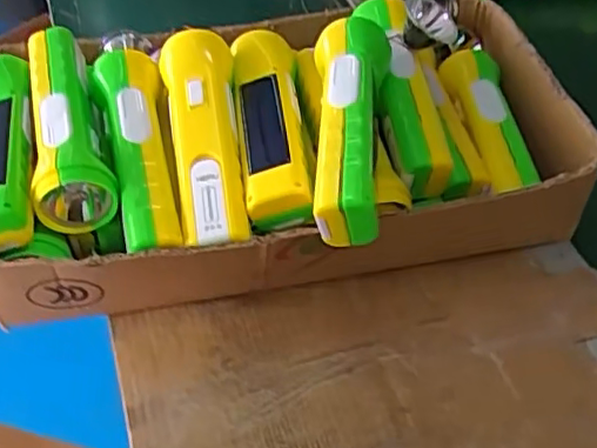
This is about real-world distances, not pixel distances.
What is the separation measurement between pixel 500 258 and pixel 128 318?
272 millimetres

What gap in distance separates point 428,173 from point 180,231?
0.169 m

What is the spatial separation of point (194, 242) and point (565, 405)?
0.251m

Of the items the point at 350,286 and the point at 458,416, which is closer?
the point at 458,416

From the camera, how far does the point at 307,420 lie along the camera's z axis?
1.358 ft

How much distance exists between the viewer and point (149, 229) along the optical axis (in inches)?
16.05

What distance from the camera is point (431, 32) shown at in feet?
1.679

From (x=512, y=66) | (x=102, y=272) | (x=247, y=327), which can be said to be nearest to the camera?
(x=102, y=272)

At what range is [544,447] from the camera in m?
0.407

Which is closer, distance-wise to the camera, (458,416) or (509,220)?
(458,416)

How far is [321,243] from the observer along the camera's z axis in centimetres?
42.5

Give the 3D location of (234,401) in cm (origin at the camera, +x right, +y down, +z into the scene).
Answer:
(-4.0, 11.1, 42.1)

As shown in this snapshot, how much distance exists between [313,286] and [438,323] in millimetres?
90

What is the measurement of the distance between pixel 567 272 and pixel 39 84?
1.294 ft

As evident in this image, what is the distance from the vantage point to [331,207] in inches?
15.05

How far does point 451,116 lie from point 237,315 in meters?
0.230

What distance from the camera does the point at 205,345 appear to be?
0.446 meters

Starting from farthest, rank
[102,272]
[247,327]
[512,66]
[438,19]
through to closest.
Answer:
[512,66] > [438,19] > [247,327] > [102,272]

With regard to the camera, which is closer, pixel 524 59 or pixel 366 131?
pixel 366 131

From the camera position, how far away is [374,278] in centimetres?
48.4

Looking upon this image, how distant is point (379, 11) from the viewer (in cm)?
53.6

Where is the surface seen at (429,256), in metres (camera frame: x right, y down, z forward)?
(0.093, 0.024, 0.489)

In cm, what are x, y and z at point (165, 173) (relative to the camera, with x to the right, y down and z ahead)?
(-8.4, -3.2, 42.9)
